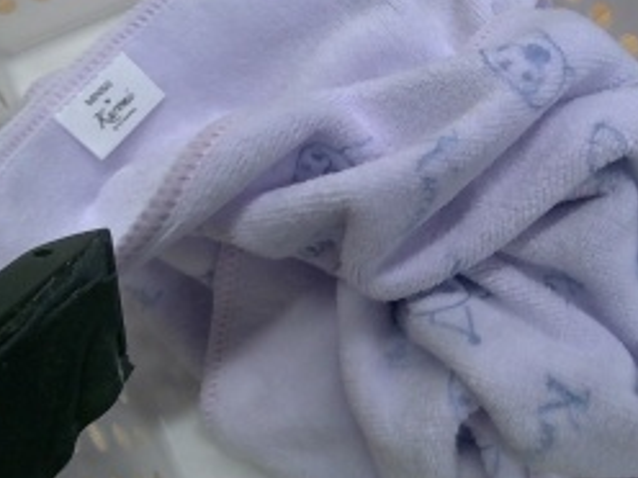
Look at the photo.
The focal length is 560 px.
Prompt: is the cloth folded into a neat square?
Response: No, it's crumpled.

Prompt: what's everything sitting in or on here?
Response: It looks like a pale, translucent container or basket with holes along its sides and a whitish bottom.

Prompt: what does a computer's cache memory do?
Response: It keeps frequently used data close to the processor so it can be accessed faster.

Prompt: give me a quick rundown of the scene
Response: A crumpled lilac cloth with blue line-drawn prints and a stitched edge fills most of the view, with a white label showing at the upper left. A dark gripper finger comes in from the lower left. The cloth appears to be in a light container with holes in its sides.

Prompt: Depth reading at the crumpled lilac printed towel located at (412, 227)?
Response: 12.3 cm

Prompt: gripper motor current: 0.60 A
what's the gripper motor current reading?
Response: 0.60 A

